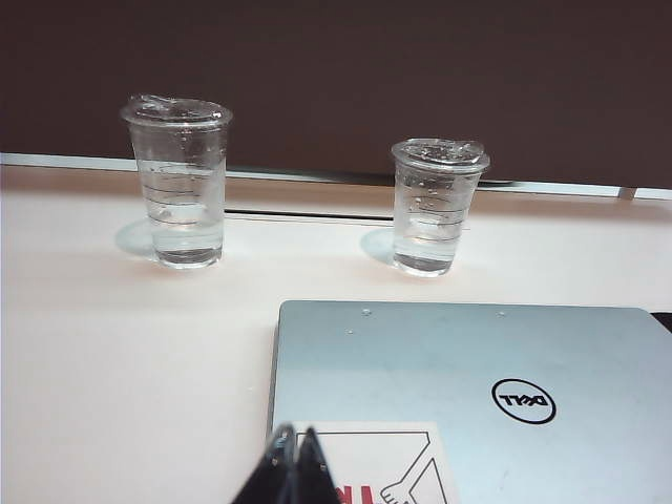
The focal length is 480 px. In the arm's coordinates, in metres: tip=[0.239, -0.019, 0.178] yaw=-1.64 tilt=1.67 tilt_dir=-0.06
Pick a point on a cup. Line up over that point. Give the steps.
Cup: pixel (179, 135)
Spot straight below the gripper: below the picture
Offset right in the picture ≈ -0.133 m
Offset up in the picture ≈ 0.335 m
Picture right, in the arm's axes = (cos(yaw), sin(yaw)) = (cos(-1.64), sin(-1.64)) = (-0.069, -0.998)
Picture up, in the arm's axes = (-sin(yaw), cos(yaw)) = (0.998, -0.069)
Move = offset right × picture right + offset up × picture up = -0.133 × (-0.069, -0.998) + 0.335 × (0.998, -0.069) = (0.344, 0.110) m
New position = tip + move = (0.239, -0.019) + (0.344, 0.110) = (0.583, 0.091) m
Distance to move = √(0.344² + 0.110²) = 0.361 m
Lined up before moving (within 0.02 m)? 0.361 ≥ 0.02, so no
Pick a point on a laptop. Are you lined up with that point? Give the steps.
Laptop: pixel (547, 399)
Spot straight below the gripper: below the picture
Offset right in the picture ≈ 0.150 m
Offset up in the picture ≈ 0.183 m
Picture right, in the arm's axes = (cos(yaw), sin(yaw)) = (cos(-1.64), sin(-1.64)) = (-0.069, -0.998)
Picture up, in the arm's axes = (-sin(yaw), cos(yaw)) = (0.998, -0.069)
Move = offset right × picture right + offset up × picture up = 0.150 × (-0.069, -0.998) + 0.183 × (0.998, -0.069) = (0.172, -0.162) m
New position = tip + move = (0.239, -0.019) + (0.172, -0.162) = (0.411, -0.181) m
Distance to move = √(0.172² + (-0.162)²) = 0.236 m
Lined up (within 0.02 m)? 0.236 ≥ 0.02, so no
